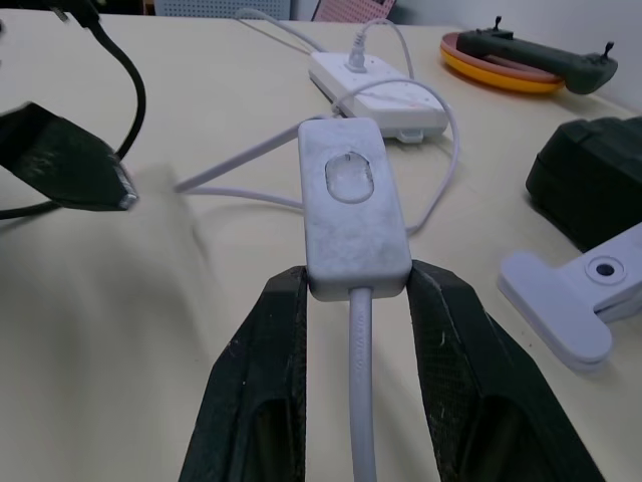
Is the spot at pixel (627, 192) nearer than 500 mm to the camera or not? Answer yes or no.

Yes.

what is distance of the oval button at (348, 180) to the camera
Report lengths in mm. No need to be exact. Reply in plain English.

Looks like 105 mm.

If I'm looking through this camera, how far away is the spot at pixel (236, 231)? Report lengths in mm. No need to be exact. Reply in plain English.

Estimated at 250 mm.

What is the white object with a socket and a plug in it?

A power strip.

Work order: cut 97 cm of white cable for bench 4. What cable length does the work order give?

The work order gives a cable length of 97 cm.

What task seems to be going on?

Gripping an inline cord switch.

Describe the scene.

A dark gripper holds a small white box with a rounded button and a cord, above a pale tabletop. Behind it are a white power strip with a plug and looping white cables. A white clip, a dark blocky object and stacked round items in pink and orange sit to the right, and another dark pointed part with a black cable is at the left.

